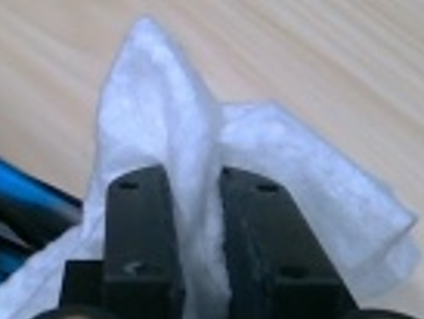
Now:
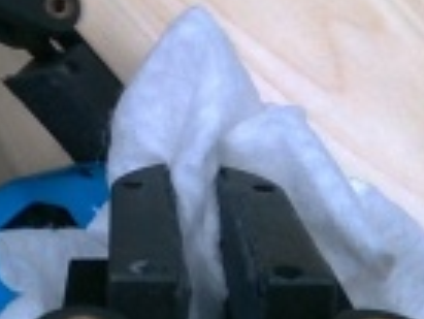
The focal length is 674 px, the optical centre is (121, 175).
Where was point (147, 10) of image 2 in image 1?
out of view
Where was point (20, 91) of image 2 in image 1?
out of view
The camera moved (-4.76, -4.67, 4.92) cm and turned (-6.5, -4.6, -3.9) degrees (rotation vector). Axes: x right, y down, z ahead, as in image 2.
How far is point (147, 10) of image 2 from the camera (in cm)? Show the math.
Match in image 1: out of view, so can't triangulate
Estimated depth ≈ 18.4 cm
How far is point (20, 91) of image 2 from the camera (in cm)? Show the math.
Match in image 1: out of view, so can't triangulate
Estimated depth ≈ 13.3 cm
